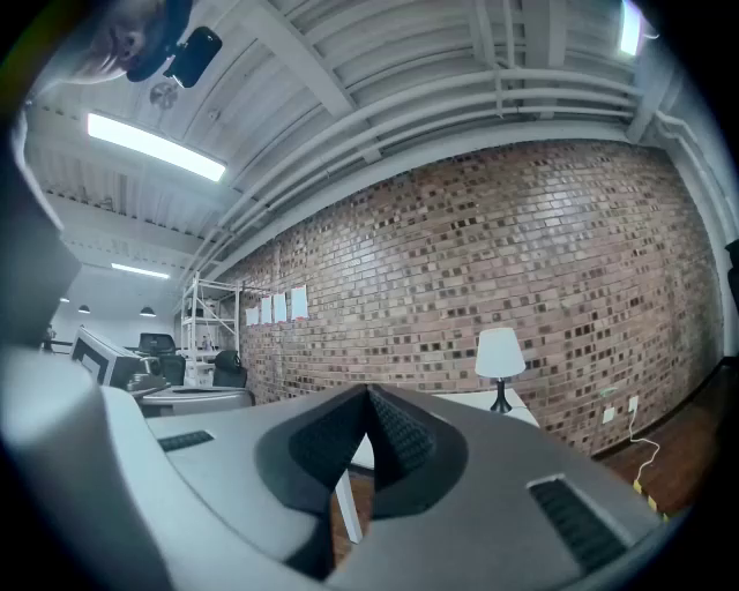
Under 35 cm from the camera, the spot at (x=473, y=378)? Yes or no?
No
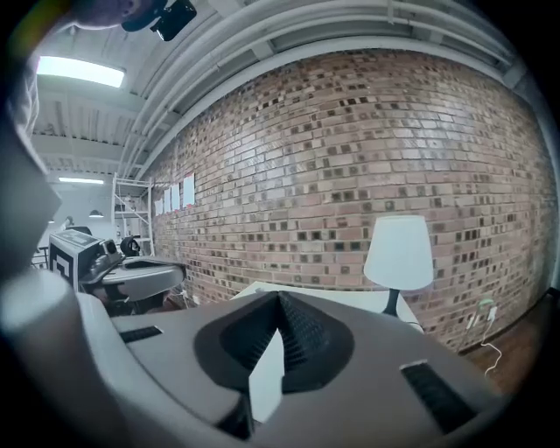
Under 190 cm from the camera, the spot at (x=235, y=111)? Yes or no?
Yes
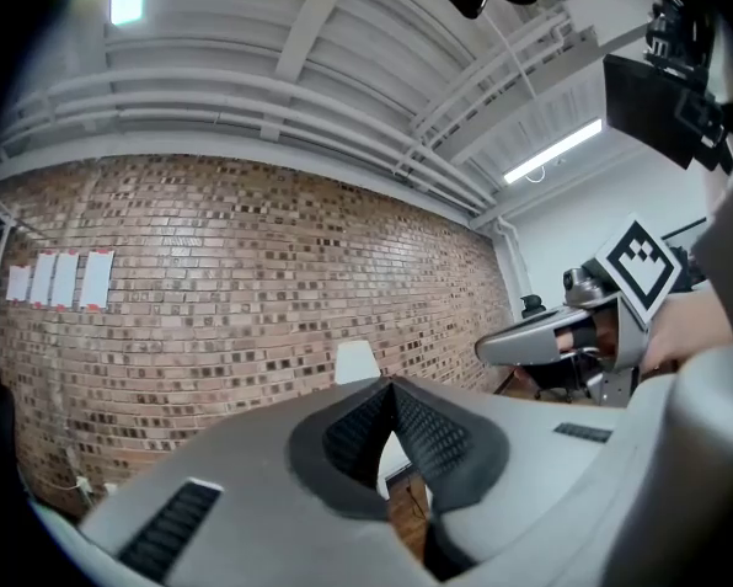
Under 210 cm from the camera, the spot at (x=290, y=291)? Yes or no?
Yes
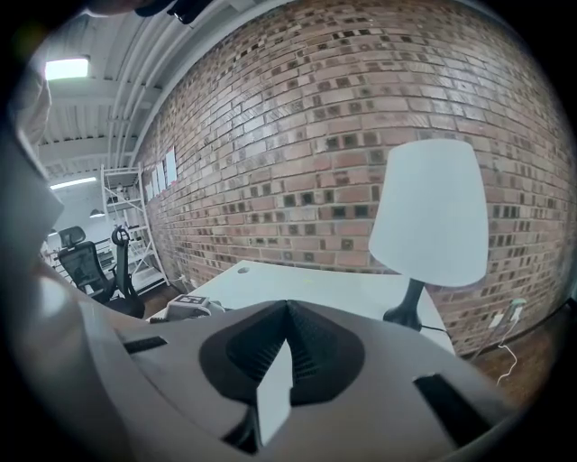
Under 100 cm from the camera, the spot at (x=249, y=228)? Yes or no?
Yes
